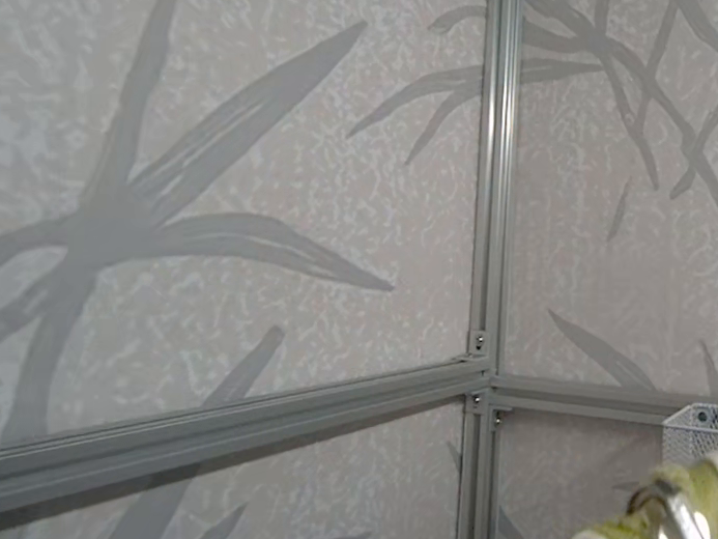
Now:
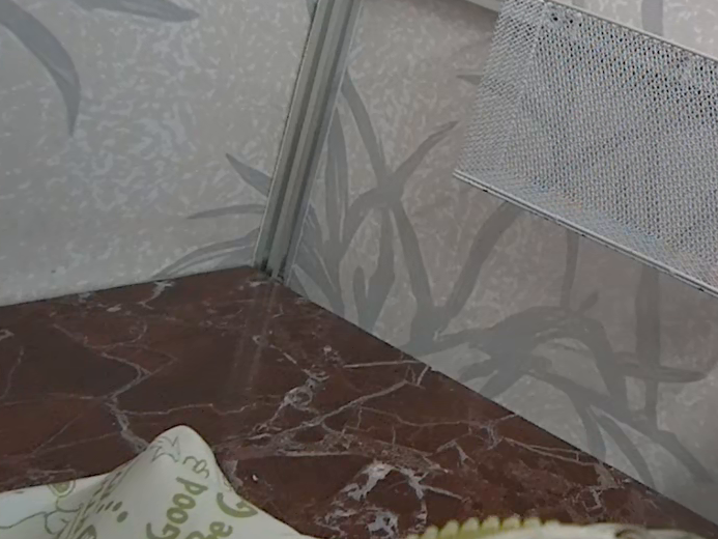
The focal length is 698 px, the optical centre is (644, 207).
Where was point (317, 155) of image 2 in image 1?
out of view
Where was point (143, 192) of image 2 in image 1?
out of view
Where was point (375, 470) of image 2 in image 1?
out of view
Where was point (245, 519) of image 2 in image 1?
out of view
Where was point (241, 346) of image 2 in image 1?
out of view
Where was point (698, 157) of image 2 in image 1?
out of view
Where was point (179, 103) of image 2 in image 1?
out of view
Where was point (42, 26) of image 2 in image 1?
out of view
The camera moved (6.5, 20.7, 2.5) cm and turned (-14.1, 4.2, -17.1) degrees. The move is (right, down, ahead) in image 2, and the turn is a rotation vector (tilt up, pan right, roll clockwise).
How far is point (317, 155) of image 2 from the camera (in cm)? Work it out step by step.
Same point in image 1: out of view, so can't triangulate
Estimated depth ≈ 85.0 cm
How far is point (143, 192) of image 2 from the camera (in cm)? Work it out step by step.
Same point in image 1: out of view, so can't triangulate
Estimated depth ≈ 69.2 cm
